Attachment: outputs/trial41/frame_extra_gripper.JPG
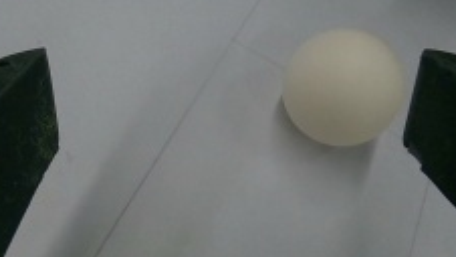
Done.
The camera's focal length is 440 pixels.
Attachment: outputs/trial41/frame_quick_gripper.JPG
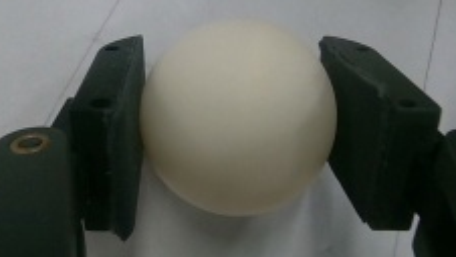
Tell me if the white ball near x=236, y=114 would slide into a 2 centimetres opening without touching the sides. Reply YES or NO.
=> NO
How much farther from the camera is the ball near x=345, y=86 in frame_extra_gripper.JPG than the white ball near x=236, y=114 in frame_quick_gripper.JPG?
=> 6.7 centimetres
